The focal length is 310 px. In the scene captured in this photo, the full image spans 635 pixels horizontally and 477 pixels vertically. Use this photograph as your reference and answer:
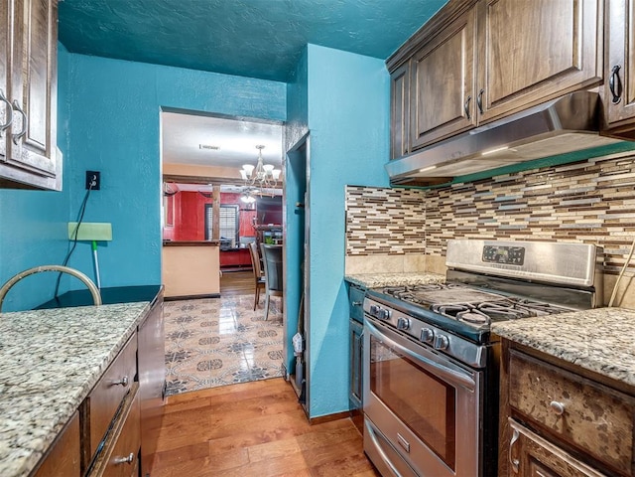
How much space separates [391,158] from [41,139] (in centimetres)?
170

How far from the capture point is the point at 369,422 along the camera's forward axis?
1.59 metres

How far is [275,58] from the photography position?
2.03m

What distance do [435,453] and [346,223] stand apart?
122cm

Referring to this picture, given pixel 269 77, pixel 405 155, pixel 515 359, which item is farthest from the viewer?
pixel 269 77

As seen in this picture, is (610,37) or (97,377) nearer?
(97,377)

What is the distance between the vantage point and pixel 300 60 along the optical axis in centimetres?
203

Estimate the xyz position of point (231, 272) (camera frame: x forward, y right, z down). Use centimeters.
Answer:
(891, -243, 97)

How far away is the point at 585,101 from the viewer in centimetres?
98

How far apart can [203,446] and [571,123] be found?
217 cm

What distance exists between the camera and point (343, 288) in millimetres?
1963

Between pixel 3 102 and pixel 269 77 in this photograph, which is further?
pixel 269 77

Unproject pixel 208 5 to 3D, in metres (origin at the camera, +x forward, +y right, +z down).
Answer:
(1.54, -0.53, -1.14)

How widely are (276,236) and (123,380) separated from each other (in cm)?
534

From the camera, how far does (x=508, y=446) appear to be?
3.03 feet

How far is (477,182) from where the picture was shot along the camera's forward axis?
1.79 m

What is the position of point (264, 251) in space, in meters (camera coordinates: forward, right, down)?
(3.75, -0.63, 0.16)

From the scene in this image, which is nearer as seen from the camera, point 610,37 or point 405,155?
point 610,37

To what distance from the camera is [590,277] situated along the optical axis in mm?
1169

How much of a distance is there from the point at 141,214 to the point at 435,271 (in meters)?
1.99

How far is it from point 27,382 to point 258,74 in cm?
219

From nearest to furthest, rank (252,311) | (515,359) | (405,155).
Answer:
(515,359) < (405,155) < (252,311)

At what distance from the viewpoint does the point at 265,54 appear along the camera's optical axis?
6.50 ft
